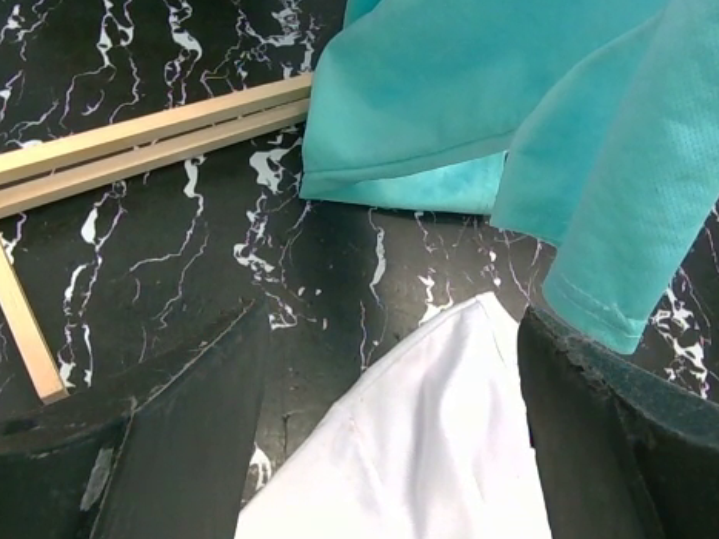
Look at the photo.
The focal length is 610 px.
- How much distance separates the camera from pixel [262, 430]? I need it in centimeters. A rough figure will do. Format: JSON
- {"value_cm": 38}
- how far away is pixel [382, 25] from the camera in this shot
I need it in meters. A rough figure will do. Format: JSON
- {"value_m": 0.36}
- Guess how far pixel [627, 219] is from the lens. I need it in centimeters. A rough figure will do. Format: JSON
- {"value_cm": 20}
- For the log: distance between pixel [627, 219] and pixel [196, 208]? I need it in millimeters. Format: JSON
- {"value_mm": 312}
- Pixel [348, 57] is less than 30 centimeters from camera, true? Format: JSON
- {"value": false}
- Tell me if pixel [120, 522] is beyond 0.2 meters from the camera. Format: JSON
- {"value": false}
